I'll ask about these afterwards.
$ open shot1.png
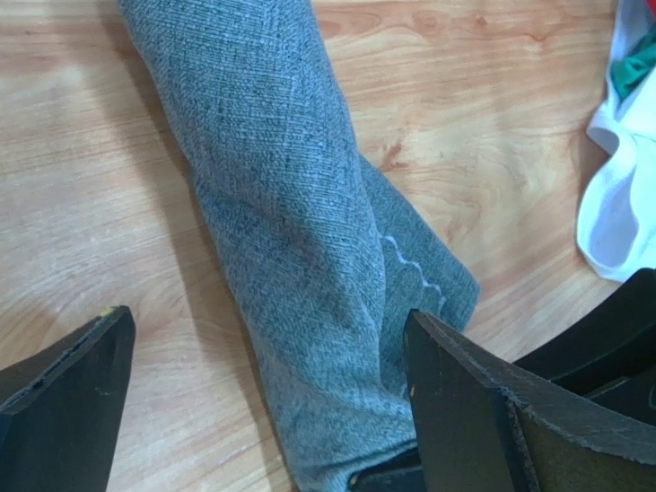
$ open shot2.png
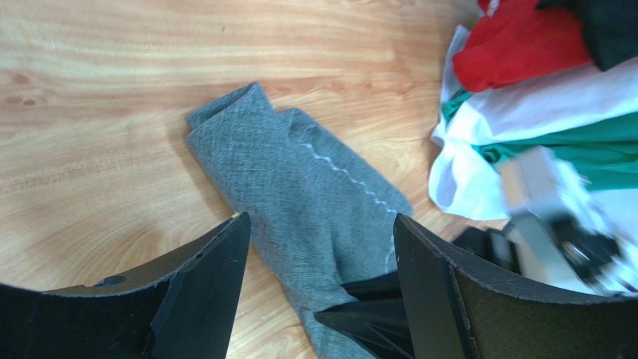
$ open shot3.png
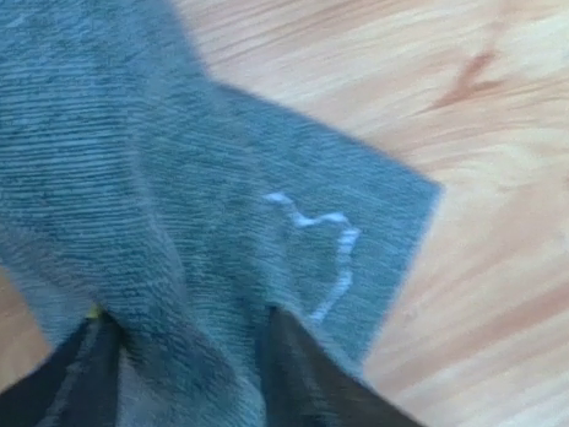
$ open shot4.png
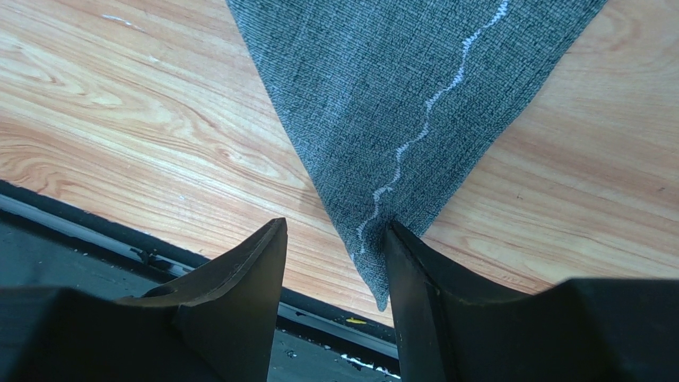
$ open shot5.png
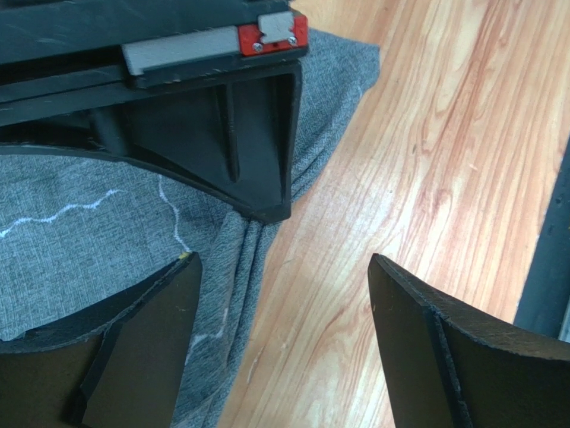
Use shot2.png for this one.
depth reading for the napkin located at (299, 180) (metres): 0.23
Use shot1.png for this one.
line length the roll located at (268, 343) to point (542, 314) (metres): 0.21
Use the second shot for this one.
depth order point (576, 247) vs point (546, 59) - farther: point (546, 59)
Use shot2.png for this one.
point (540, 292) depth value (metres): 0.06
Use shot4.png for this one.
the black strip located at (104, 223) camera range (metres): 0.22
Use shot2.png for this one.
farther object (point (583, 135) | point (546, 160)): point (583, 135)
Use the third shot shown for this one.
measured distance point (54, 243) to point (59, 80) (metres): 0.03
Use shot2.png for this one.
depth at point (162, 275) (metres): 0.08
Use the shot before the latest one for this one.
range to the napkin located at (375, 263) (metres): 0.16
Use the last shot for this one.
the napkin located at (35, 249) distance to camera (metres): 0.20
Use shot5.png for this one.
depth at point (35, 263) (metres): 0.20
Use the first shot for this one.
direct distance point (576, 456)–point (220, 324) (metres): 0.15
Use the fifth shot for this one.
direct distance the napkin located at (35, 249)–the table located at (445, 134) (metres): 0.23
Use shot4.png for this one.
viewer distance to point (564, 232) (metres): 0.14
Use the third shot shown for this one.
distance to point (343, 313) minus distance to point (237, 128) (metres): 0.04
